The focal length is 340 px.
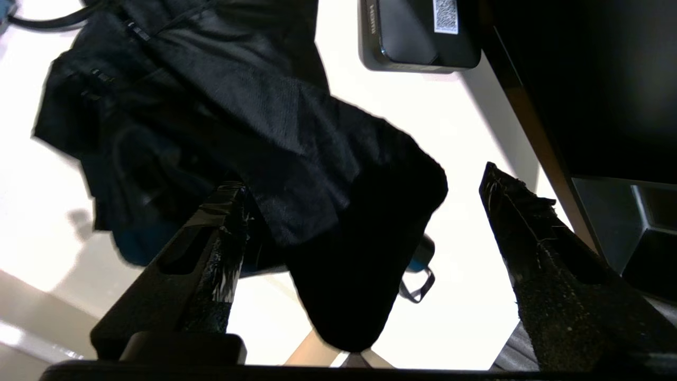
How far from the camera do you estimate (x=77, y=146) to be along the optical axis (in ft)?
0.49

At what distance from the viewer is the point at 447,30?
0.803 ft

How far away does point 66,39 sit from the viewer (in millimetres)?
175

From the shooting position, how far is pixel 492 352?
42.8cm

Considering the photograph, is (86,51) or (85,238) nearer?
(86,51)

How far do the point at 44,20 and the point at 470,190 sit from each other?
0.35m

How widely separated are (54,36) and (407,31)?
0.21m

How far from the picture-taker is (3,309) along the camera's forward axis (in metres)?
0.25

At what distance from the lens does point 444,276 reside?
0.36m

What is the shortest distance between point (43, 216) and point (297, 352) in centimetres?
30.2

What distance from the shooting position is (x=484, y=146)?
0.34m

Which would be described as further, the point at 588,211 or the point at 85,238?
the point at 588,211

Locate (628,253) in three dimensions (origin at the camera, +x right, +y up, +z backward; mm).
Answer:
(521, -113, -609)

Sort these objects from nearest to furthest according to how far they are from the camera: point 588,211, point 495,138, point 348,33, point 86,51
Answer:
point 86,51 → point 348,33 → point 495,138 → point 588,211

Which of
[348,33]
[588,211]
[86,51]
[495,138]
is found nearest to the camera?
[86,51]

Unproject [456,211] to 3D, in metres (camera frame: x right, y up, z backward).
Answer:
(0.118, -0.021, -0.346)

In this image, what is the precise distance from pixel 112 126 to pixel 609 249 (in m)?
0.71

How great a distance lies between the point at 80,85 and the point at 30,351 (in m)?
0.23

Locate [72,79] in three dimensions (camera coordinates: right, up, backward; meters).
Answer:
(-0.117, 0.049, -0.146)

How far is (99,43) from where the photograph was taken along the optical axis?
155 millimetres

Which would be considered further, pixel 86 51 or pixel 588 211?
pixel 588 211

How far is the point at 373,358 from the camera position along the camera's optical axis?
327mm

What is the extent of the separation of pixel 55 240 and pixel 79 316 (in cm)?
7.1
